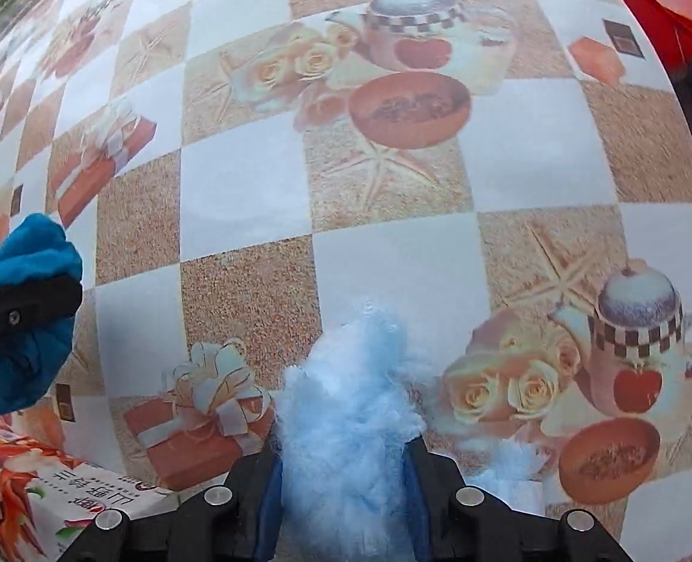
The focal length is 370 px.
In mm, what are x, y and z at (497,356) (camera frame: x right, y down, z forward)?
(50, 24, 114)

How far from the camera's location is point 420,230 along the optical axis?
0.404 feet

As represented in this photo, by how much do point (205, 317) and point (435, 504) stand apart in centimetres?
10.9

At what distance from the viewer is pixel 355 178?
130 millimetres

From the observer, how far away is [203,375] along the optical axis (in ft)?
0.45

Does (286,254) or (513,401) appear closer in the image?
(513,401)

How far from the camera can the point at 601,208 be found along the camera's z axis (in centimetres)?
10.8

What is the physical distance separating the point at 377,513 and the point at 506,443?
0.06m

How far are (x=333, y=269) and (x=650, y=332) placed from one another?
120 millimetres

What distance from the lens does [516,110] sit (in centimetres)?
11.8

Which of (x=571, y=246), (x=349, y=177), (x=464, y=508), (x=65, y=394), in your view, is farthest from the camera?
(x=65, y=394)

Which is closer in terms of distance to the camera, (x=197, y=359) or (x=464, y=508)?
(x=464, y=508)

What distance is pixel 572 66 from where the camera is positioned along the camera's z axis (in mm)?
113

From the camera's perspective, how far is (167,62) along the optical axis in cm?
15.9

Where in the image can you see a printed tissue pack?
(59, 497)

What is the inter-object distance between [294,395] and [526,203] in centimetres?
9.8

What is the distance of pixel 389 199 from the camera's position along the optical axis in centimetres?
12.7

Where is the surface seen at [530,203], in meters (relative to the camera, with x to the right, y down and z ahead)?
(0.063, -0.028, 0.115)
